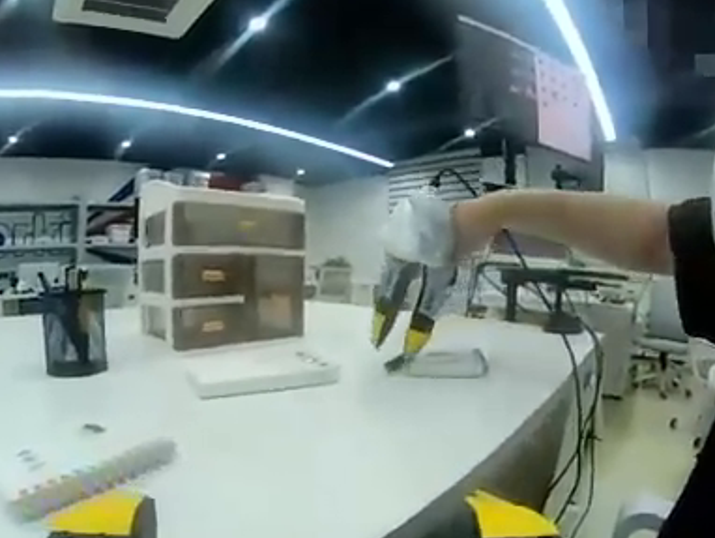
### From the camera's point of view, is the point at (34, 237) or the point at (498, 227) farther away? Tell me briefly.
The point at (34, 237) is more distant.

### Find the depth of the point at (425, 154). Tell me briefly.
568.5 cm from the camera.

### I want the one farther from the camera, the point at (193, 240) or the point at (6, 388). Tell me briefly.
The point at (193, 240), by depth.

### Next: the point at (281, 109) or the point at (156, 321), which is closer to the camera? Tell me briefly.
Pretty sure it's the point at (156, 321).

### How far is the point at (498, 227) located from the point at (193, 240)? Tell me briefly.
They're about 38.4 cm apart.

